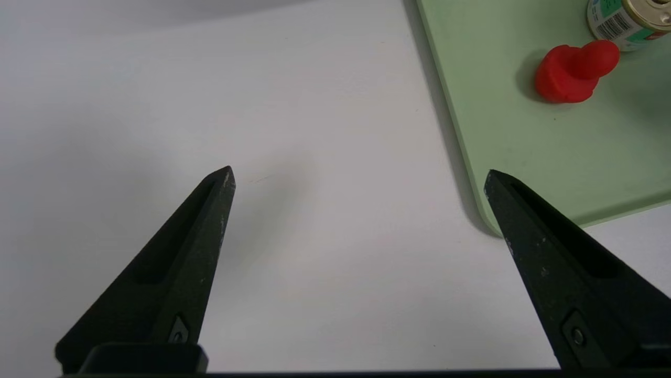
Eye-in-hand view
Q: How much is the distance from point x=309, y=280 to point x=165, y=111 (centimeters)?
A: 16.0 cm
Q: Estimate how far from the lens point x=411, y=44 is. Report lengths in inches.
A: 10.5 in
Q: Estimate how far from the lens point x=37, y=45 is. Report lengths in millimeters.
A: 243 mm
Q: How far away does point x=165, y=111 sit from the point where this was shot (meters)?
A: 0.245 m
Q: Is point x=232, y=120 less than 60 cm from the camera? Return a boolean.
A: True
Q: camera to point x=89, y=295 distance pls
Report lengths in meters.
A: 0.226 m
